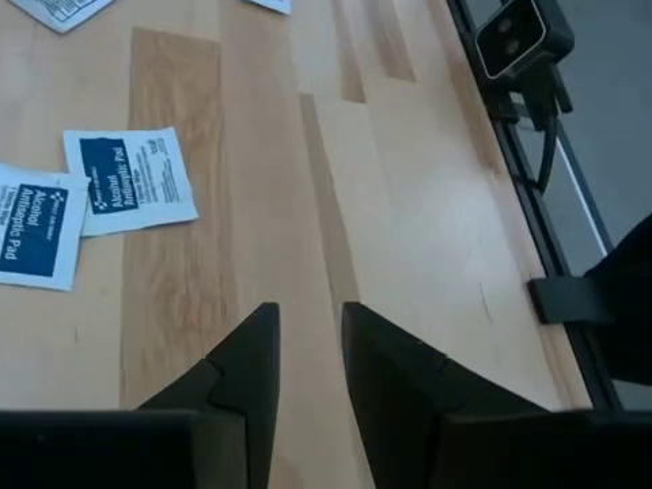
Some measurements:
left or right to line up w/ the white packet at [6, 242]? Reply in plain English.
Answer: Should be left.
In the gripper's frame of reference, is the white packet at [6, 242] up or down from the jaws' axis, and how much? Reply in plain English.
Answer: A correction of 0.2 cm up.
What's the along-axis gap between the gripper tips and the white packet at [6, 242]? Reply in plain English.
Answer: Roughly 5.6 cm.
